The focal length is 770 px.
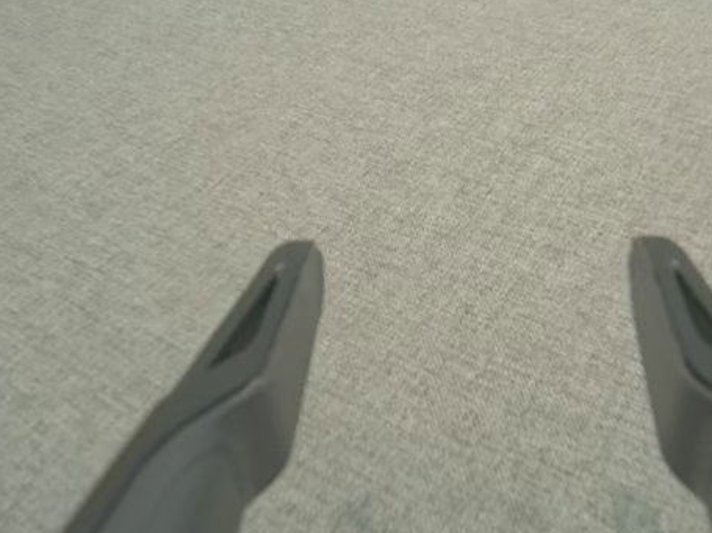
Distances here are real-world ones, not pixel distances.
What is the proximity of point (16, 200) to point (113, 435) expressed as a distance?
9.3cm

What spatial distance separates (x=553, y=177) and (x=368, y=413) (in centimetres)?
8.1

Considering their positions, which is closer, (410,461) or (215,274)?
(410,461)

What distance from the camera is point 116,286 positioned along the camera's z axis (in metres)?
0.189

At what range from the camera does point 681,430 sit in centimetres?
8.6

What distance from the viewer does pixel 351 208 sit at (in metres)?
0.195

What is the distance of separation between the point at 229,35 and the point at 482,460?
19.4cm

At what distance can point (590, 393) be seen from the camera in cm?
14.6

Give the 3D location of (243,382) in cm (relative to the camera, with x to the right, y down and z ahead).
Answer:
(-1.2, 1.2, 8.7)

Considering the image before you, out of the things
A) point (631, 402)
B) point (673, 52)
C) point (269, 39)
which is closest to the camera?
point (631, 402)

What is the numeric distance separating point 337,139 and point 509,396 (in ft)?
0.325

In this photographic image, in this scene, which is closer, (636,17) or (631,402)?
(631,402)

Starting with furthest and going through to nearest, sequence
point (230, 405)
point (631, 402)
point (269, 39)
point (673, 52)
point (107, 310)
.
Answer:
point (269, 39)
point (673, 52)
point (107, 310)
point (631, 402)
point (230, 405)

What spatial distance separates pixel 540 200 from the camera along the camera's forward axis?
0.611 ft

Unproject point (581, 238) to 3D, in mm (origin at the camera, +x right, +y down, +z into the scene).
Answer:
(52, -6, 175)

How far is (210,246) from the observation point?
7.64 inches

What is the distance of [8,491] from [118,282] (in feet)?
0.174

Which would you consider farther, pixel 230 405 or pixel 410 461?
pixel 410 461

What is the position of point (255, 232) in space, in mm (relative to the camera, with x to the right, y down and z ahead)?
(-24, -9, 195)

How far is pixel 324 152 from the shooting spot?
214 millimetres

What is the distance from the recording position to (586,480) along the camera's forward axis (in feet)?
0.439

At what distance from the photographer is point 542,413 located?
145 mm

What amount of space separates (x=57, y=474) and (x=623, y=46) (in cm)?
19.8
